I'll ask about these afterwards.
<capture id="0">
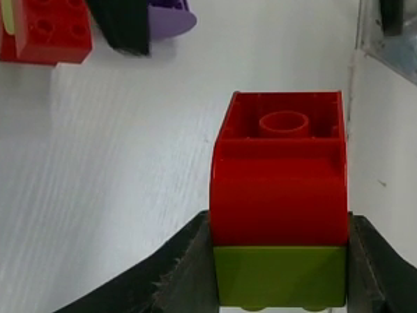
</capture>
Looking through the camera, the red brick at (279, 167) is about 0.126 m away.
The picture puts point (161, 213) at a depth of 0.347 m.
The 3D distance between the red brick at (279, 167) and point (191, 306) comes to 0.038 m.
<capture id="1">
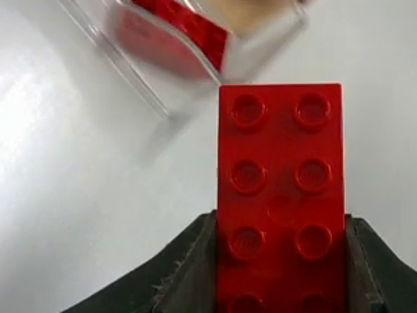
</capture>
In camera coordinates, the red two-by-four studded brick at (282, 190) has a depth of 0.129 m.
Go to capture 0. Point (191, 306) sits 0.107 m from the camera.
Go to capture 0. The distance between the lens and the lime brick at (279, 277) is 0.130 m.
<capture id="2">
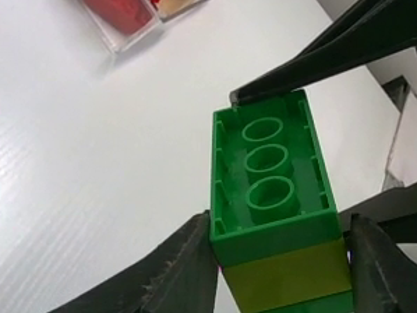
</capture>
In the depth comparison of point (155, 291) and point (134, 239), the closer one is point (155, 291).
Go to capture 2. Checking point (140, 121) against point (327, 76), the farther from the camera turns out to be point (140, 121).
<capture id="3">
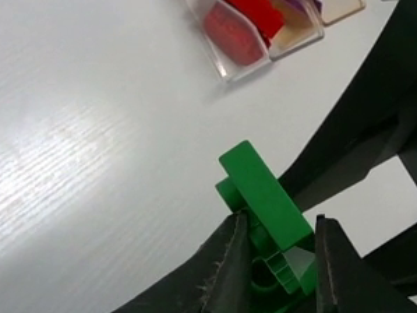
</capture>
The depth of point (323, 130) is 0.184 m.
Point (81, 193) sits 0.392 m from the camera.
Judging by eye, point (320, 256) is 0.115 m from the camera.
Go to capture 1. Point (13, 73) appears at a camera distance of 0.284 m.
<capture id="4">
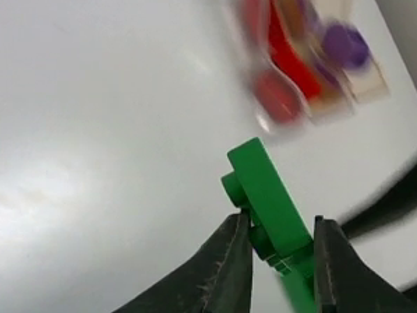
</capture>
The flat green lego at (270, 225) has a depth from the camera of 0.138 m.
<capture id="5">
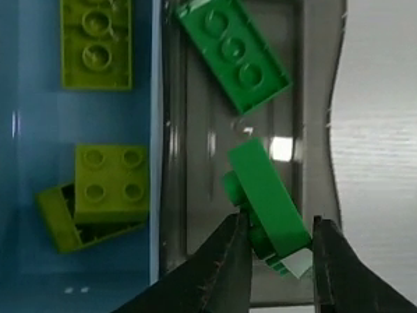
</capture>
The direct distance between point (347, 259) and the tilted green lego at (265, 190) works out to 0.039 m.
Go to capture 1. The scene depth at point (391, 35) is 0.462 m.
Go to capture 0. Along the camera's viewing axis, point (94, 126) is 0.342 m out.
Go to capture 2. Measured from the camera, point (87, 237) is 0.390 m away.
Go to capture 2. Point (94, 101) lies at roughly 0.437 m from the camera.
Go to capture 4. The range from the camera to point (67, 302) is 0.386 m.
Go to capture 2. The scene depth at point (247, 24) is 0.607 m.
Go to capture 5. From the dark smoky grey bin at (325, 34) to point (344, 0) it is 0.021 m.
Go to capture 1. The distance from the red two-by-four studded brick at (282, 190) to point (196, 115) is 0.210 m.
